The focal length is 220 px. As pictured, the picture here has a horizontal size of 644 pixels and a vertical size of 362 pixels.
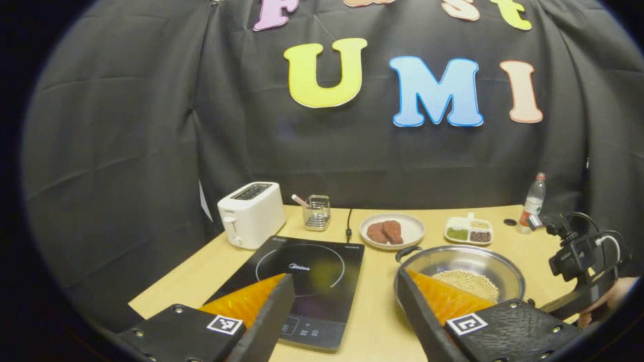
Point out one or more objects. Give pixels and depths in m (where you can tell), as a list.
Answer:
- wire holder [318, 211]
- water bottle [533, 199]
- white toaster [250, 213]: 0.610 m

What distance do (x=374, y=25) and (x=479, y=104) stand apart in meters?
0.57

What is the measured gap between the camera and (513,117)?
0.63 m

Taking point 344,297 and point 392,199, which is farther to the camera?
point 392,199

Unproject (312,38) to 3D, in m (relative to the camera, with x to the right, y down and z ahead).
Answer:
(-0.061, -0.680, 0.744)

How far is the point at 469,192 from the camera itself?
0.78 m

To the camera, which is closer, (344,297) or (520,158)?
(344,297)

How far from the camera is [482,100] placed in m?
0.65

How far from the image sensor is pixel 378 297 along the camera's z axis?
0.41 m

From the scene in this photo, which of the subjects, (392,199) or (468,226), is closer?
(468,226)

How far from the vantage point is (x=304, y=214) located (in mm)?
748

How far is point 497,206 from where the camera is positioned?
76.3cm

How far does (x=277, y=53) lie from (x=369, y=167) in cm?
69.6

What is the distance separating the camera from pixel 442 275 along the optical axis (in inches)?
15.62

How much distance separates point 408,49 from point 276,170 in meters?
0.82

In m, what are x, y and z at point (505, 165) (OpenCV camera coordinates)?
(0.785, -0.062, 0.701)

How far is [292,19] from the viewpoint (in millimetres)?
730

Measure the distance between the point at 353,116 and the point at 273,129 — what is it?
1.138 ft
